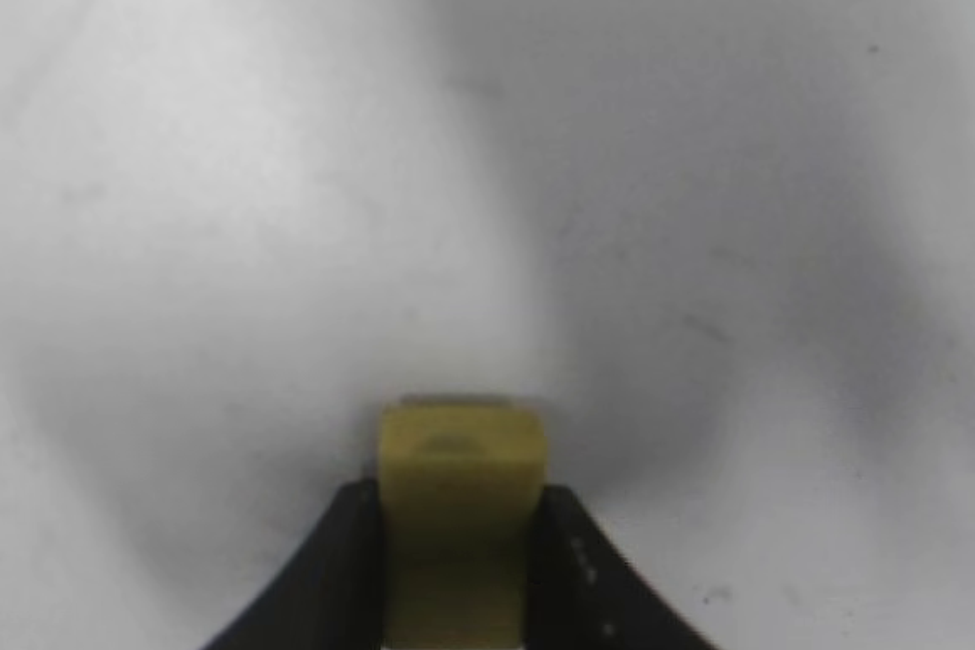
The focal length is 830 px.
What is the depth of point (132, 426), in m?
0.12
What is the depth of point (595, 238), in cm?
11.0
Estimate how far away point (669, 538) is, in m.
0.13
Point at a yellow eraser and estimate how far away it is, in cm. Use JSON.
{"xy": [452, 467], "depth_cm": 10.7}
